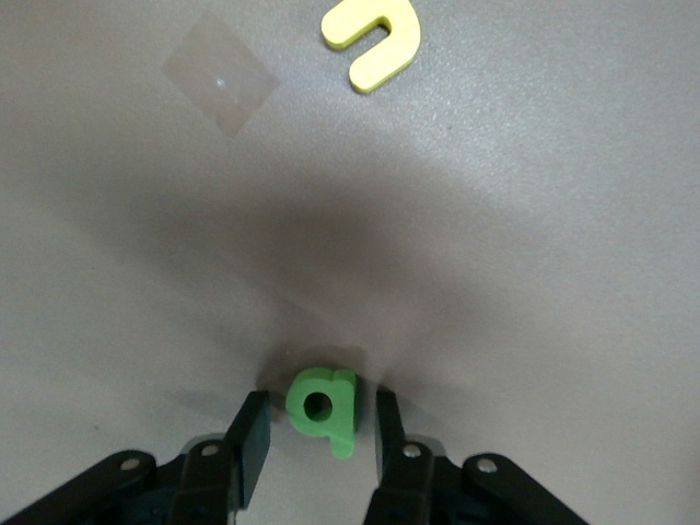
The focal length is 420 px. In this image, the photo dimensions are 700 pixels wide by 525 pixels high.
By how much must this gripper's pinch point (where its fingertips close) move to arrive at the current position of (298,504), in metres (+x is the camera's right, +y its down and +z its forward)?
(-0.011, 0.037, 0.005)

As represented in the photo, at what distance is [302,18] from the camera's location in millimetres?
125

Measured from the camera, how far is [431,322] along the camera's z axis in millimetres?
147

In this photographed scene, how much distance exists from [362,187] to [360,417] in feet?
0.28

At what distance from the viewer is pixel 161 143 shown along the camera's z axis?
5.34 inches

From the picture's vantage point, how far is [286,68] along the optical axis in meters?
0.13

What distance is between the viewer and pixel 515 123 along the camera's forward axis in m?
0.13

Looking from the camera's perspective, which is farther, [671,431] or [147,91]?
[671,431]

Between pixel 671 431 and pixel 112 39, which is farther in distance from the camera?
pixel 671 431

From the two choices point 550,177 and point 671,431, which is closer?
point 550,177

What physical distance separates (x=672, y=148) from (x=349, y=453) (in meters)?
0.15

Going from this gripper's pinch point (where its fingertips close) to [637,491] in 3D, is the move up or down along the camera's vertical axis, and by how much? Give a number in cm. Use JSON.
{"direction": "down", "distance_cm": 2.7}

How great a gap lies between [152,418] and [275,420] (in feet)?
0.16

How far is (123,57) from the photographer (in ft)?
0.43

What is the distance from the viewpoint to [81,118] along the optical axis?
0.14 m

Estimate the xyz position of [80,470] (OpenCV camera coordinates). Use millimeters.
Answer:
(-110, 83, 169)

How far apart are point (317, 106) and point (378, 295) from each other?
0.212 ft

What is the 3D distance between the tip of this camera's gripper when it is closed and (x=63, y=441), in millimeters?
104

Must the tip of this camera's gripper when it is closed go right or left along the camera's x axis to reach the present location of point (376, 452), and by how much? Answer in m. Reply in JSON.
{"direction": "right", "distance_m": 0.020}

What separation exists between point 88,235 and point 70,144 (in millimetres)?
30

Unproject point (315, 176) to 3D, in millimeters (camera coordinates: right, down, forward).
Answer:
(-12, -28, 136)

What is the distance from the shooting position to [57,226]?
144mm

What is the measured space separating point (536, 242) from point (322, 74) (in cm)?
8.7

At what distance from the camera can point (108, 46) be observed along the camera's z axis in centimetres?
12.9

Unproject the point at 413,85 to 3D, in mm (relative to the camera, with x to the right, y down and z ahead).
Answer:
(19, -54, 128)
